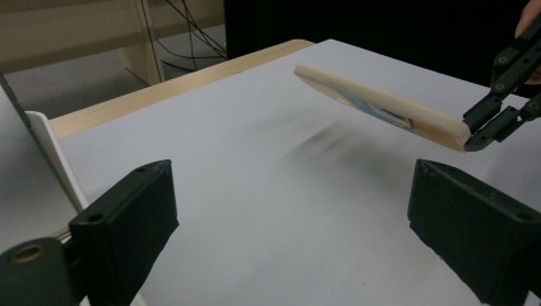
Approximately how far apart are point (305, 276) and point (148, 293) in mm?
120

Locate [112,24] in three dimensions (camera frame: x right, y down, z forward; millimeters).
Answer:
(-796, -650, 1388)

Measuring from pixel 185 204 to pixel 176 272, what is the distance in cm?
6.8

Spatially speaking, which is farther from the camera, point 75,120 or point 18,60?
point 18,60

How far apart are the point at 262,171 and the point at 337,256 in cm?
12.1

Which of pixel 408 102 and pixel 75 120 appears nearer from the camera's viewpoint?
pixel 408 102

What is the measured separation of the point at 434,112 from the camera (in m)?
0.21

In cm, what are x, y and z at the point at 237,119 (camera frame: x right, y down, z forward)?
(-4.5, -4.8, 38.7)

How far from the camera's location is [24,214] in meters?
0.22

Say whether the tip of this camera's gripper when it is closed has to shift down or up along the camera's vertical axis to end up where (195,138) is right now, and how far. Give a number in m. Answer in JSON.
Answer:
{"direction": "up", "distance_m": 0.026}

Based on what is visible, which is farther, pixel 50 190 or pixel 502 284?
pixel 50 190

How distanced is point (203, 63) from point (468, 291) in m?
2.06

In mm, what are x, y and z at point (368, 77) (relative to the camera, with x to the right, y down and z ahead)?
(174, -135, 490)

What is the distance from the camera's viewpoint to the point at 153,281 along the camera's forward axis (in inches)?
8.39

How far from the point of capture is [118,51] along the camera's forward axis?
2.21 m

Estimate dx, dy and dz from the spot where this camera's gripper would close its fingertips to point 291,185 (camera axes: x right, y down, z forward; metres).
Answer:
(0.013, 0.027, 0.181)

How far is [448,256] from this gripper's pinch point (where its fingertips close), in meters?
0.06

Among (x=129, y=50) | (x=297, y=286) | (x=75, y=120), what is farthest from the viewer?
(x=129, y=50)

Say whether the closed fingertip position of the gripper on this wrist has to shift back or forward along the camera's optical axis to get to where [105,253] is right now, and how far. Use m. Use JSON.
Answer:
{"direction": "back", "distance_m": 0.052}

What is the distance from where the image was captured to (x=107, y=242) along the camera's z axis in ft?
0.20

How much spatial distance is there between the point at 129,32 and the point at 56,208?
4.956ft

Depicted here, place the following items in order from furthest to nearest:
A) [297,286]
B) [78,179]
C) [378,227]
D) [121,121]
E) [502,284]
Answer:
[121,121]
[78,179]
[378,227]
[297,286]
[502,284]

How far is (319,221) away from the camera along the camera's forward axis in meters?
0.26

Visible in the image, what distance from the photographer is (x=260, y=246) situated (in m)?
0.24

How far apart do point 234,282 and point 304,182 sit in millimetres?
126

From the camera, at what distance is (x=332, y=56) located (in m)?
0.56

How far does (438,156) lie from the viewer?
1.107 feet
